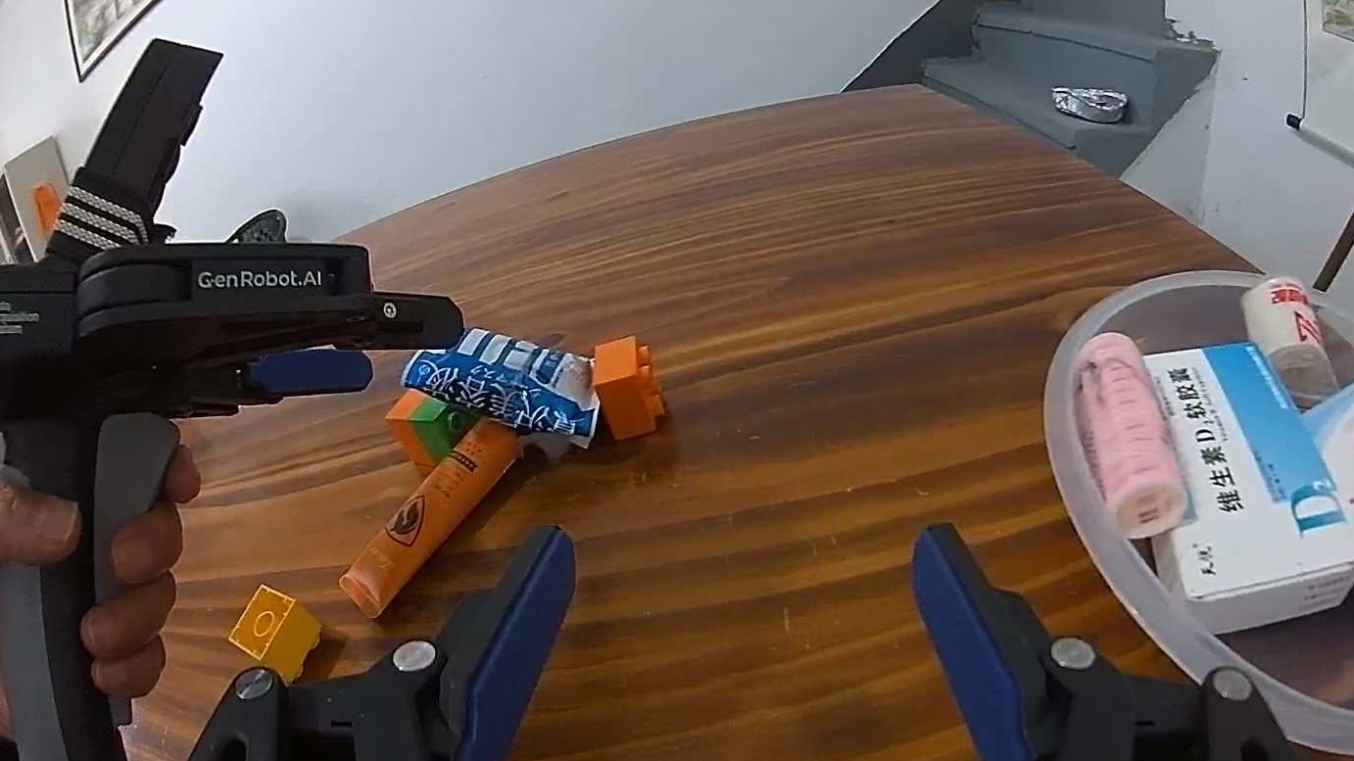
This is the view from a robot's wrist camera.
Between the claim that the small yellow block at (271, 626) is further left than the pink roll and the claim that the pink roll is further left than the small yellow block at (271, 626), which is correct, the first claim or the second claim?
the first claim
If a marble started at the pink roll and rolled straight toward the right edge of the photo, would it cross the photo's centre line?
no
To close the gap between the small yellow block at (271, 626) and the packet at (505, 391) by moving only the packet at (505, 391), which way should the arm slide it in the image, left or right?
left
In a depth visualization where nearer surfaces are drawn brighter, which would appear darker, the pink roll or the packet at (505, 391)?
the packet
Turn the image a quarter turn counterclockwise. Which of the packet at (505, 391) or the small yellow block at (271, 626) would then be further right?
the small yellow block
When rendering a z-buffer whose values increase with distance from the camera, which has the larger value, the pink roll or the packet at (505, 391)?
the packet
